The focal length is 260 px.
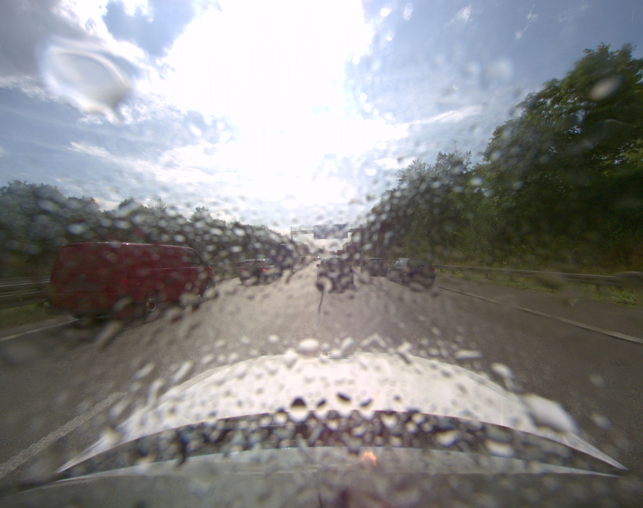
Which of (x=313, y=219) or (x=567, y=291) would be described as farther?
(x=313, y=219)

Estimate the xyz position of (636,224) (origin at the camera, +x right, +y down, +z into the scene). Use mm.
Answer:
(15827, -1446, 12281)

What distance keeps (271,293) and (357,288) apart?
395cm

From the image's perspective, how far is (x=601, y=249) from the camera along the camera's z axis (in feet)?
41.4

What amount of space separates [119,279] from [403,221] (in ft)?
212

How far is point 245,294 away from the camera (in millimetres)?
10776

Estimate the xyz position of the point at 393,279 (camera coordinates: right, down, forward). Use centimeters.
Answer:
(436, 153, 1522)

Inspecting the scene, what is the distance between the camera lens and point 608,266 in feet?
37.3

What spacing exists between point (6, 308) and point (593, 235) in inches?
915

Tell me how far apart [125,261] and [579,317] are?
34.8 ft

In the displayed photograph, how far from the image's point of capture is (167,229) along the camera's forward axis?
72455 millimetres

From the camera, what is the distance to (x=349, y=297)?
9.24 meters

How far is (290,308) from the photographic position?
296 inches

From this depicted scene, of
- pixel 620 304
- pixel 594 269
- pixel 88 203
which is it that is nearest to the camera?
pixel 620 304

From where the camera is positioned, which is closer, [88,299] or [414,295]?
[88,299]

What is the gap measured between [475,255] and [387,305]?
1873 cm

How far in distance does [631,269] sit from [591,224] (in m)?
4.78

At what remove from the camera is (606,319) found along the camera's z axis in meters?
5.46

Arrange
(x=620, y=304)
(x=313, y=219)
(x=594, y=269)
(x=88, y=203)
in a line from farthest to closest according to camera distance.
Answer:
(x=88, y=203)
(x=313, y=219)
(x=594, y=269)
(x=620, y=304)

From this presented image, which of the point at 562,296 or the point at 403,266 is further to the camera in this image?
the point at 403,266

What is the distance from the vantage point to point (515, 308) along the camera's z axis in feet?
23.0

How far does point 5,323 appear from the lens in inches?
235

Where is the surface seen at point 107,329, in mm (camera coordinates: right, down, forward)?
(-4639, 1616, 5739)
